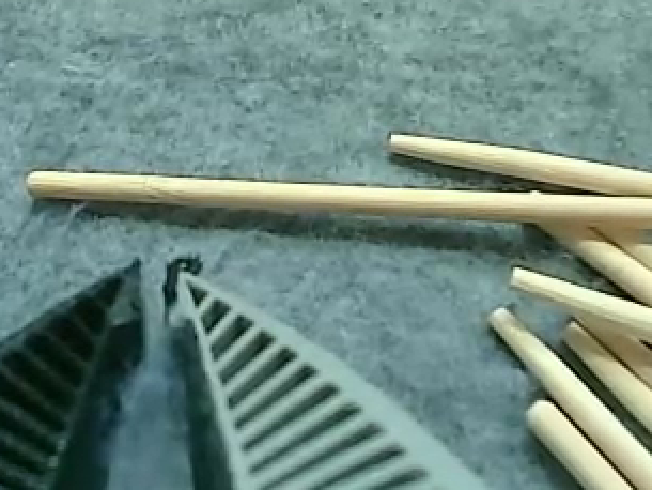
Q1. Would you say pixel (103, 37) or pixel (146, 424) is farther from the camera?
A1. pixel (103, 37)

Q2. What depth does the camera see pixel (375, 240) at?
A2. about 7.6 inches

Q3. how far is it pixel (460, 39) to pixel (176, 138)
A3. about 2.5 inches

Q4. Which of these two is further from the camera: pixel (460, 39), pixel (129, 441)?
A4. pixel (460, 39)

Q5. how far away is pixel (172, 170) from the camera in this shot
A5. about 7.9 inches

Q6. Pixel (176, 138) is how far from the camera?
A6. about 8.0 inches

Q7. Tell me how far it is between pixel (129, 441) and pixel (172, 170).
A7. about 2.2 inches

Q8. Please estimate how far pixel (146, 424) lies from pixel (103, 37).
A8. about 3.5 inches

